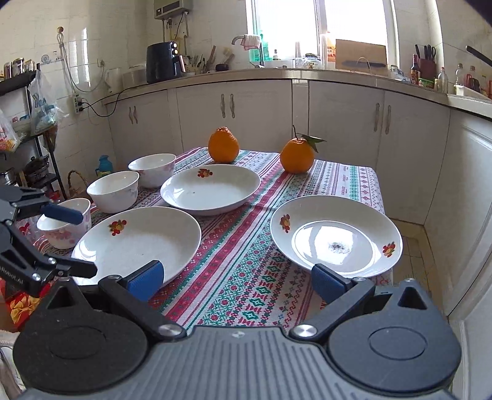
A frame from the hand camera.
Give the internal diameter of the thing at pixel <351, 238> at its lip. 165 millimeters
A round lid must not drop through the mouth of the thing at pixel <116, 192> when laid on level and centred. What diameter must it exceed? 104 millimeters
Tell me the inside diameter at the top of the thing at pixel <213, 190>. 170 millimeters
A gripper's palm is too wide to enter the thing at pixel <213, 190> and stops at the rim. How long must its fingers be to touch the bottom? 29 millimeters
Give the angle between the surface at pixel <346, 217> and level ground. 41°
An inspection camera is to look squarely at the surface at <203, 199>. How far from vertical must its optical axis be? 4°
